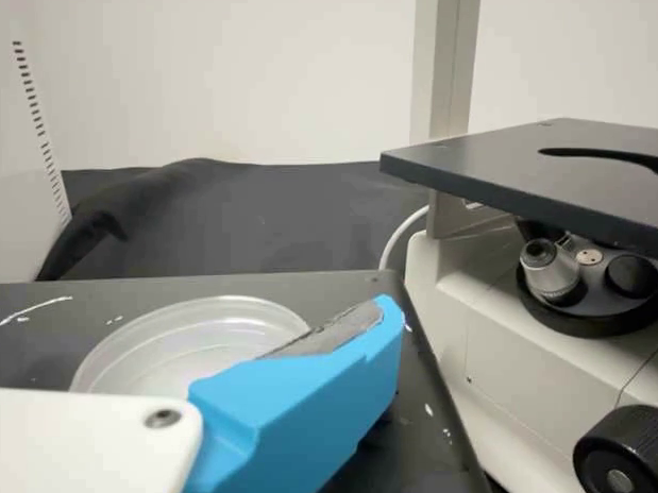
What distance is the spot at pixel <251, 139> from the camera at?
1.008 meters
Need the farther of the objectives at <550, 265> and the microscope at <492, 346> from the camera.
the microscope
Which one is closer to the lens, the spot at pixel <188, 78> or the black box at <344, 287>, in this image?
the black box at <344, 287>
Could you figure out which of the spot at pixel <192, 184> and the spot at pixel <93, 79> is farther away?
the spot at pixel <93, 79>
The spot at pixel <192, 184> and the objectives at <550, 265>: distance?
0.726 meters
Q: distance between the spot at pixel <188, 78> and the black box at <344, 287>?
0.866 meters
